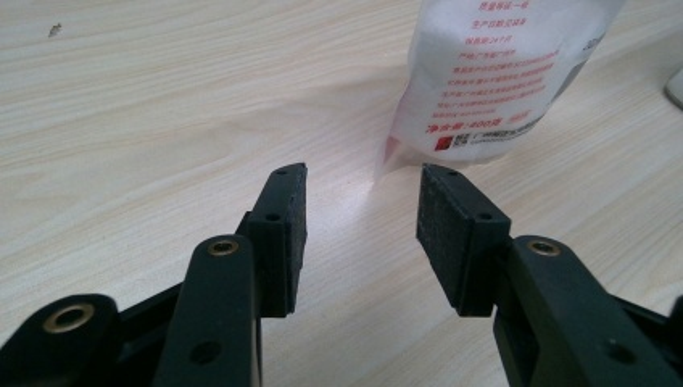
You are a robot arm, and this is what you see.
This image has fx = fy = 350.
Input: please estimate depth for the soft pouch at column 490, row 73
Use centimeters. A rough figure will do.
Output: 13 centimeters
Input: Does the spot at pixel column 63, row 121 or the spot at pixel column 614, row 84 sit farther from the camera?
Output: the spot at pixel column 614, row 84
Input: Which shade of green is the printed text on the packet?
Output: The text is red, not green.
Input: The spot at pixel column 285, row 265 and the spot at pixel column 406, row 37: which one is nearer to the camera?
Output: the spot at pixel column 285, row 265
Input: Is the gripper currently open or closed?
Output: The gripper is open.
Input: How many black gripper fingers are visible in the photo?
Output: Two fingers
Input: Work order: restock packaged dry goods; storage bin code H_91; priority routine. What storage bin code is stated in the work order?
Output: The stated storage bin code is H_91.
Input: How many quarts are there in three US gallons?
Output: There are 12 quarts in three US gallons.
